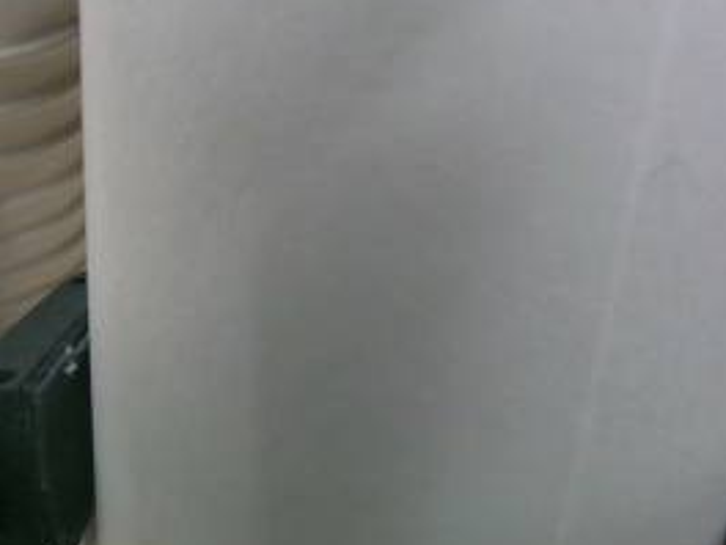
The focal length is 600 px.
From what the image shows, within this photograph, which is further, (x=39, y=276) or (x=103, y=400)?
(x=39, y=276)

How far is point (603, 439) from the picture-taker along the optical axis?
5.8 cm

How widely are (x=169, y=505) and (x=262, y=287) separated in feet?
0.09

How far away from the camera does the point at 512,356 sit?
2.12 inches

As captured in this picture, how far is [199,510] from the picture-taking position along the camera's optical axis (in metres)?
0.06

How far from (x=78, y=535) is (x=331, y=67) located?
6.2 cm

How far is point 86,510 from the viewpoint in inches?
2.82

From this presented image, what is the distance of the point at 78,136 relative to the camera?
16.5 cm

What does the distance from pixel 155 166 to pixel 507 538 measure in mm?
49

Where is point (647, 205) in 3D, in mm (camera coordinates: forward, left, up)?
(51, -23, 6)

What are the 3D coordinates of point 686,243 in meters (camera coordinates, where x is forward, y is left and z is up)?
(0.053, -0.028, 0.003)

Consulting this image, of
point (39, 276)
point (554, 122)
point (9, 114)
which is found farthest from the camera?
point (39, 276)

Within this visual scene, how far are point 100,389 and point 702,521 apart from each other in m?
0.07

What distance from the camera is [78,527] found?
70 millimetres

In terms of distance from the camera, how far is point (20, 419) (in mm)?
61

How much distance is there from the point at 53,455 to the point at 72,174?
0.418ft

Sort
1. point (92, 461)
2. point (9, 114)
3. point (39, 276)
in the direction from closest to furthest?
1. point (92, 461)
2. point (9, 114)
3. point (39, 276)

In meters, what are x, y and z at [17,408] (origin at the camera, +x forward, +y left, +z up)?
(0.060, 0.036, -0.014)

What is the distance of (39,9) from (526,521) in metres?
0.14

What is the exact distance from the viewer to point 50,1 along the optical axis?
0.13 m

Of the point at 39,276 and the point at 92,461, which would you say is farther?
the point at 39,276

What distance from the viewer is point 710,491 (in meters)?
0.07

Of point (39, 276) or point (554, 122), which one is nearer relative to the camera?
point (554, 122)
